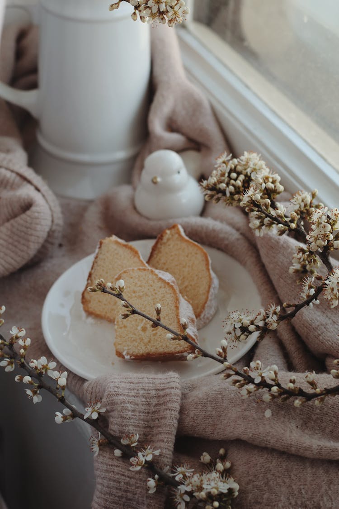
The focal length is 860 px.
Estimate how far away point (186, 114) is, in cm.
94.7
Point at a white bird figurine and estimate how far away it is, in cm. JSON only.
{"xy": [167, 188], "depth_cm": 85.2}
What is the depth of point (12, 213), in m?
0.845
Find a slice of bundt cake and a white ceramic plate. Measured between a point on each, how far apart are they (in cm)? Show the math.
Slice of bundt cake: pixel (187, 271), depth: about 79.5 cm
White ceramic plate: pixel (99, 334), depth: about 77.6 cm
Gap in the image plane: about 9.8 cm
Depth gap = 79.5 - 77.6 = 1.9 cm
Distance = sqrt(gap in the image plane^2 + depth gap^2) = sqrt(9.8^2 + 1.9^2) = 10.0 cm
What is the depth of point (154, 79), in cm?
94.9
